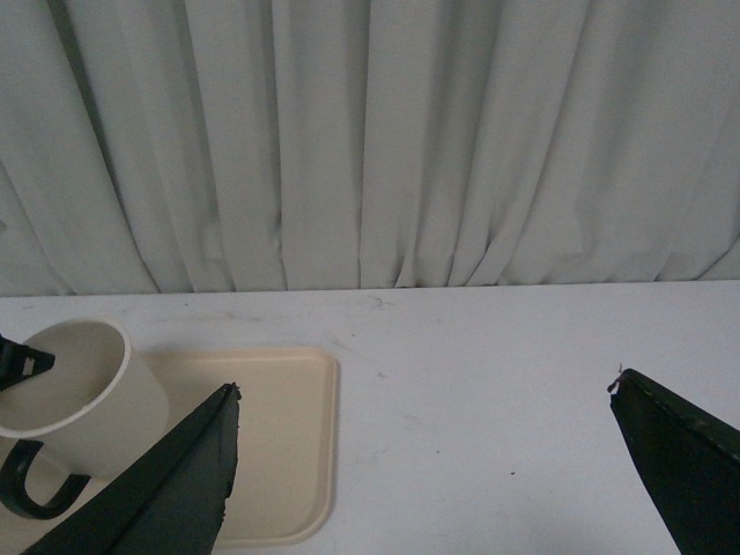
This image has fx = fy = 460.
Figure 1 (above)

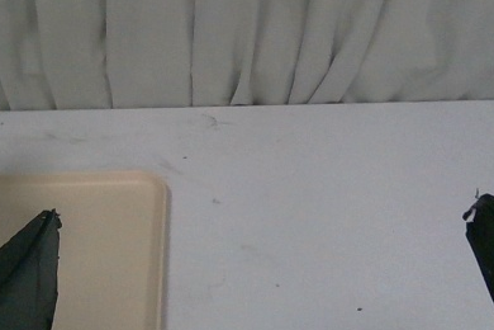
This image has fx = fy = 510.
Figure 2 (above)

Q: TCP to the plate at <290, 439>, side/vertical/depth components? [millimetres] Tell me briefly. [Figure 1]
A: That's 80 mm to the left, 257 mm down and 209 mm forward.
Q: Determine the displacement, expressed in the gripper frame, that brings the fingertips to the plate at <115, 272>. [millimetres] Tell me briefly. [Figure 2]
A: 81 mm to the left, 258 mm down and 210 mm forward, gripper frame.
